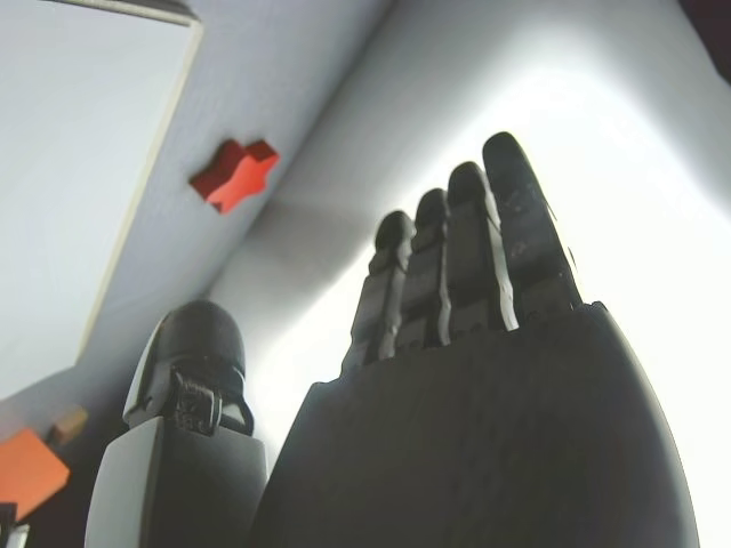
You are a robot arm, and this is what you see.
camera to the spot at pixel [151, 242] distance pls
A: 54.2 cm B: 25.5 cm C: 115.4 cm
B: 25.5 cm

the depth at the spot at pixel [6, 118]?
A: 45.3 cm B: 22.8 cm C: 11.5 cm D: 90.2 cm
C: 11.5 cm

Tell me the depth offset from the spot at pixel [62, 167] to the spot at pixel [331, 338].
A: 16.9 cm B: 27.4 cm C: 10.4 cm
B: 27.4 cm

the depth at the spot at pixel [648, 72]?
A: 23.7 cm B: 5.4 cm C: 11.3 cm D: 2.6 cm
A: 23.7 cm

